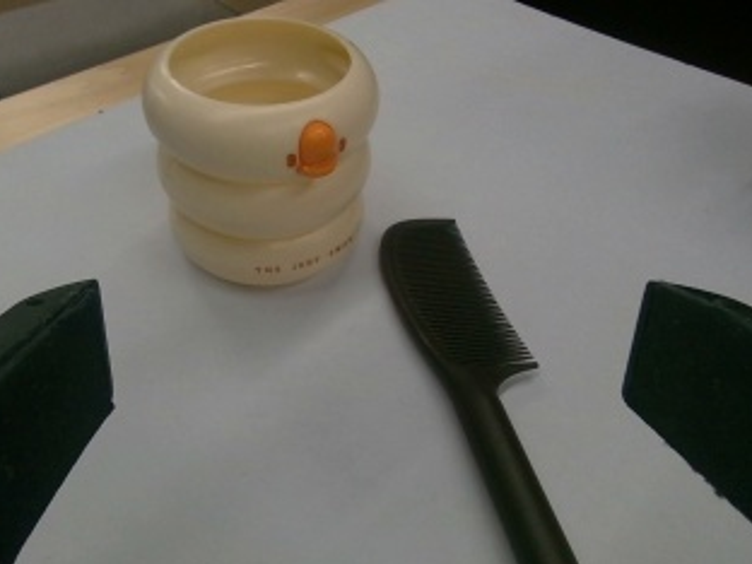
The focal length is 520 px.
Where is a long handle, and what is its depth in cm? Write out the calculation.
Position in the image: (538, 545)
Opposite edges: (488, 488), (532, 467)
Apparent size = √((532 - 488)² + (488 - 467)²) = 49 px
Physical size ≈ 1.8 cm
Depth = focal length · physical size / apparent size = 520 · 1.8 / 49 = 19.1 cm
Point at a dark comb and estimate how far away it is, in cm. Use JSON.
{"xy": [459, 324], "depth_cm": 24.7}
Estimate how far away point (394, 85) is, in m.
0.399
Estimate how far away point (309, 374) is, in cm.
23.4
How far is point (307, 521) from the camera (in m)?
0.194
